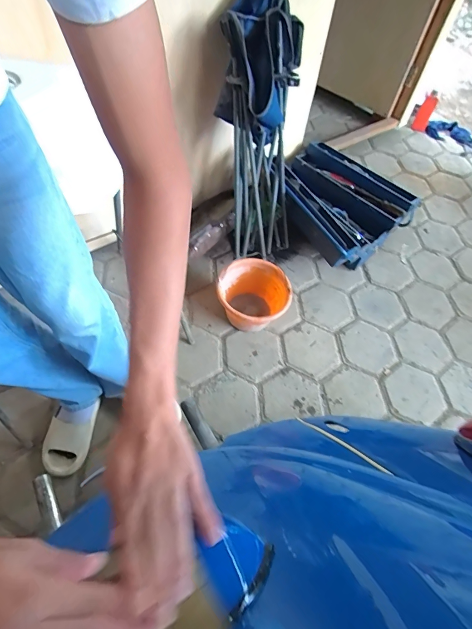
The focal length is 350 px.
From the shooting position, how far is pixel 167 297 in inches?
14.31

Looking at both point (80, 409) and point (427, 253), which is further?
point (427, 253)

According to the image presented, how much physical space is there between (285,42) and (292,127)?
0.58 metres

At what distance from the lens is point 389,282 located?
138.8cm

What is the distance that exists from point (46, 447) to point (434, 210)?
180.8 centimetres

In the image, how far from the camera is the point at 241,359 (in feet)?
3.82

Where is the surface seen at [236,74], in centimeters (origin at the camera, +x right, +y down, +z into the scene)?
(0.1, -66.2, 97.8)

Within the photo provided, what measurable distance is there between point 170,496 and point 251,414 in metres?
0.76

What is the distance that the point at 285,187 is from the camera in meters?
1.23

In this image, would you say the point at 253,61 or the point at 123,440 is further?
the point at 253,61

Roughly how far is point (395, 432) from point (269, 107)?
88.1 centimetres

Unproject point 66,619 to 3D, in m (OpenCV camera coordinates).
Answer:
(-0.122, 0.219, 0.255)

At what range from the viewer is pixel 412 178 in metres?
1.80

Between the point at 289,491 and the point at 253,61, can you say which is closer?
the point at 289,491

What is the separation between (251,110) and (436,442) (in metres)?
0.94

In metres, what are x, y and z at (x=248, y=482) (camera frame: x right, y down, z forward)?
(0.021, 0.286, 0.605)

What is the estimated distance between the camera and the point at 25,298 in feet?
1.94

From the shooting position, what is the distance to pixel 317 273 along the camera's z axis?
1392 millimetres

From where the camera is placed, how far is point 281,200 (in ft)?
4.21

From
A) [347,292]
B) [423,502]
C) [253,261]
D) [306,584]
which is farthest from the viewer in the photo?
[347,292]

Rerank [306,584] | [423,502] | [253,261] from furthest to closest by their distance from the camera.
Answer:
1. [253,261]
2. [306,584]
3. [423,502]

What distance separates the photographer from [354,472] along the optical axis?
50.4cm

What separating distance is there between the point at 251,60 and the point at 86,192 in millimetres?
575
